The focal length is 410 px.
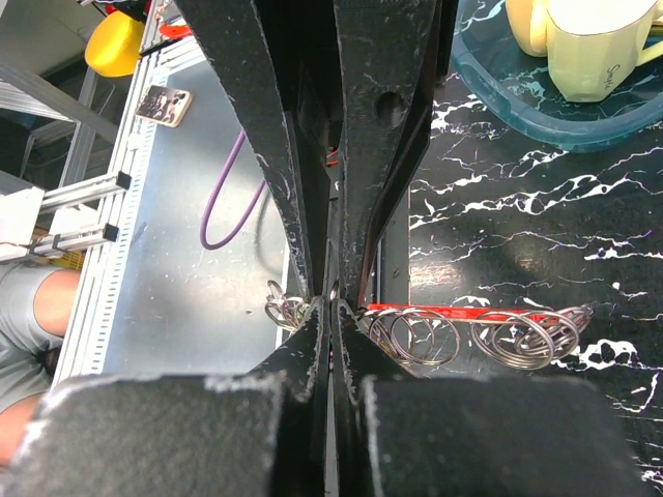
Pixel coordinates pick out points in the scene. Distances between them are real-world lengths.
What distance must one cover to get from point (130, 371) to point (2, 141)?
8.107ft

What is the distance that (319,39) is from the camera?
0.381ft

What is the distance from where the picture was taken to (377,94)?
0.333 ft

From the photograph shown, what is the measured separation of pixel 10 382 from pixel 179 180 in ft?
1.976

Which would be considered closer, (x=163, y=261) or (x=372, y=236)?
(x=372, y=236)

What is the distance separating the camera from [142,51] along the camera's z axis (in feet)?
3.019

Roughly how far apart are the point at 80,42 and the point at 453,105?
121.90 inches

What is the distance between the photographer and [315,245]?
141 millimetres

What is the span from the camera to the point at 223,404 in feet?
0.124

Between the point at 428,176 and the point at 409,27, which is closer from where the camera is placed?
the point at 409,27

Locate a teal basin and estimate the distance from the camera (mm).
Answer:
(549, 123), 356 mm

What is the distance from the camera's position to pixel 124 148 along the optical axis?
819mm

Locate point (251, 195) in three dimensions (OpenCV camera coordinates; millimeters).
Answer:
(-128, -87, 614)

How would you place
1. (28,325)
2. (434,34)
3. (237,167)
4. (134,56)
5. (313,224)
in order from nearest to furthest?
(434,34), (313,224), (237,167), (28,325), (134,56)

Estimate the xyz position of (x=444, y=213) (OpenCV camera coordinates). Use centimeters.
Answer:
(12.5, -4.5, 46.6)

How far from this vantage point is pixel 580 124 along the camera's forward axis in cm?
34.3

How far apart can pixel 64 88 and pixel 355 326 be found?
321.6 centimetres

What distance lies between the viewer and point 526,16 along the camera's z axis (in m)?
0.400
